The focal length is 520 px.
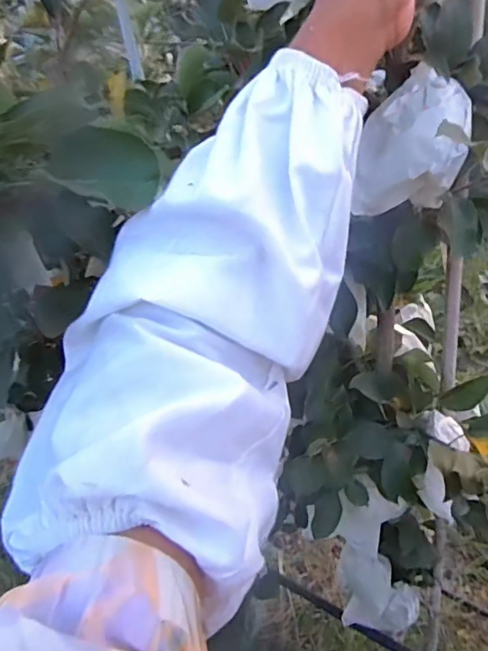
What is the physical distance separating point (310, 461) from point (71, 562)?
15.03 inches

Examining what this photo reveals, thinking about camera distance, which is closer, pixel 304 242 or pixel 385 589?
pixel 304 242

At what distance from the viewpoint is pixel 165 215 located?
9.68 inches

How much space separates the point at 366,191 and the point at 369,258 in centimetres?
6.7

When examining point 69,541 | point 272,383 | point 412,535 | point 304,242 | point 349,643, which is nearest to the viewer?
point 69,541

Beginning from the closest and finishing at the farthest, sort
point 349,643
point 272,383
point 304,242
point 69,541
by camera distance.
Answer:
point 69,541, point 304,242, point 272,383, point 349,643

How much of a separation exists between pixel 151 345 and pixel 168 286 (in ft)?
0.090

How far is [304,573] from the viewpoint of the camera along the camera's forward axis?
1.269 m

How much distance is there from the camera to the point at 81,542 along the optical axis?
201mm

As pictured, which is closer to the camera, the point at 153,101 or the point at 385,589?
the point at 153,101

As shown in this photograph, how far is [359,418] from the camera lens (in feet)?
2.123

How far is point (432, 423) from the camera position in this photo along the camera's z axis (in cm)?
62.3

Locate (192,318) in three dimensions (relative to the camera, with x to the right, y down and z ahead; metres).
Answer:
(-0.023, -0.003, 0.235)

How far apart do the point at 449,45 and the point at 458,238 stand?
162 mm

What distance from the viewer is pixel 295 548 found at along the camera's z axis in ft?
4.435

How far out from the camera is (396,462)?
58.0cm

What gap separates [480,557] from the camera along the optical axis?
4.480 feet

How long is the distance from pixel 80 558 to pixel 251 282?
0.439 ft

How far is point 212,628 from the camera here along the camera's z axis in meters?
0.234

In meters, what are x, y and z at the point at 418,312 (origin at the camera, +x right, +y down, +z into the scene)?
(0.269, -0.021, 0.799)

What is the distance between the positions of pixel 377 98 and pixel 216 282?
34.4 cm

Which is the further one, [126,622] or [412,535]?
[412,535]

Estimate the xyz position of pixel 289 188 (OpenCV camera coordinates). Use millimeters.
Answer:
(21, -63, 238)
